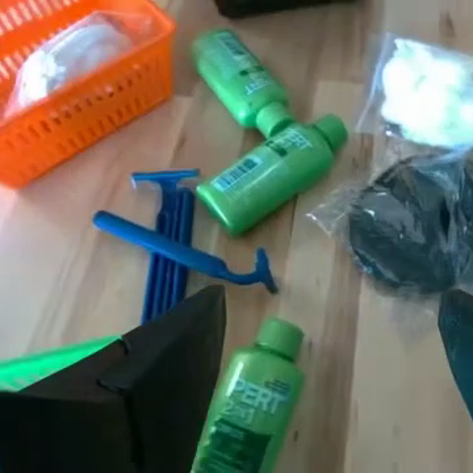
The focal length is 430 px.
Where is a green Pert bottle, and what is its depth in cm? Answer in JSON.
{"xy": [248, 91], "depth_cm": 28.0}
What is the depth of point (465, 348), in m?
0.09
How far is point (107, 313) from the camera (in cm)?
23.8
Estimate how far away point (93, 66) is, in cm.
25.4
